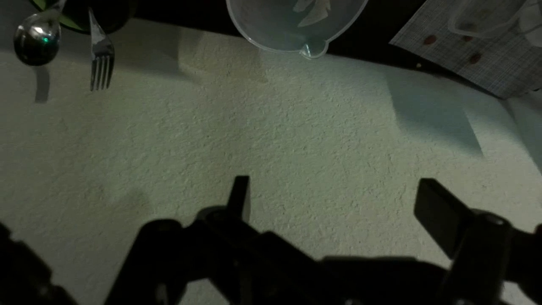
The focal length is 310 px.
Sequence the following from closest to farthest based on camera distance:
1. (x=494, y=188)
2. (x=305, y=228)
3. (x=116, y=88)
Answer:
(x=305, y=228) → (x=116, y=88) → (x=494, y=188)

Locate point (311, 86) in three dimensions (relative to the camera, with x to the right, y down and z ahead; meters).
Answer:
(0.054, -0.094, 0.433)

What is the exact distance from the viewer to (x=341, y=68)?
1.546 feet

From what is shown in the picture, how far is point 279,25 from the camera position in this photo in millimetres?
339

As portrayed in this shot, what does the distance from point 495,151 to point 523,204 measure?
0.290ft

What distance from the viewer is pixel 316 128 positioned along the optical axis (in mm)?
397

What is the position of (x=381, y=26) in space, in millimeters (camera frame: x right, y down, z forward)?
(152, -179, 436)

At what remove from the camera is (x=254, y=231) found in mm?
99

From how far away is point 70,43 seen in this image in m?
0.359

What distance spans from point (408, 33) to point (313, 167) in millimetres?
258

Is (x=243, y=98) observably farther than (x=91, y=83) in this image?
Yes

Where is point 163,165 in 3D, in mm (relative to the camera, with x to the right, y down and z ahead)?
(-110, 12, 314)

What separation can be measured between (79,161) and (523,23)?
58.4 cm

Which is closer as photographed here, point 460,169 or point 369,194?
point 369,194

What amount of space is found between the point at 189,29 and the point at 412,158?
1.147 ft

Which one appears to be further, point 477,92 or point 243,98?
point 477,92

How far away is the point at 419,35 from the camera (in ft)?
1.497

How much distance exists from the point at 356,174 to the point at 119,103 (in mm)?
282

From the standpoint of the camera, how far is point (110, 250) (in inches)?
10.28

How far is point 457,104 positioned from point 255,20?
1.253 ft

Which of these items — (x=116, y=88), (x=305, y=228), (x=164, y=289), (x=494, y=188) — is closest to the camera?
(x=164, y=289)

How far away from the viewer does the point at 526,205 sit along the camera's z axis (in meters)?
0.438

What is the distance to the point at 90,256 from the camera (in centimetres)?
25.5
